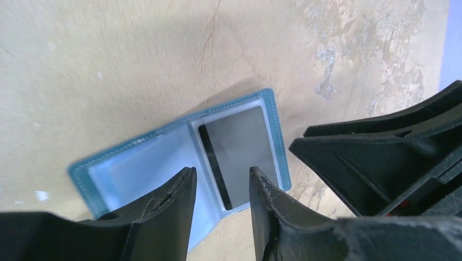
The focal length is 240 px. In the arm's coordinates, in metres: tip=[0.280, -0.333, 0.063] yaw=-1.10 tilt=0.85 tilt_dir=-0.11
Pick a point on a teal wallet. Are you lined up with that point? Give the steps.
Teal wallet: pixel (222, 141)
Going straight down, the gripper lands at: (193, 156)
Offset right in the image ≈ 0.022 m
Offset up in the image ≈ 0.011 m
Image right, in the arm's axes = (cos(yaw), sin(yaw)) = (cos(-1.10), sin(-1.10)) = (0.454, -0.891)
Image up, in the arm's axes = (-sin(yaw), cos(yaw)) = (0.891, 0.454)
Move = offset right × image right + offset up × image up = 0.022 × (0.454, -0.891) + 0.011 × (0.891, 0.454) = (0.020, -0.015) m
Target = tip + move = (0.280, -0.333) + (0.020, -0.015) = (0.300, -0.348) m
Length of the move = √(0.020² + (-0.015)²) = 0.025 m
Lined up (within 0.02 m)? 0.025 ≥ 0.02, so no
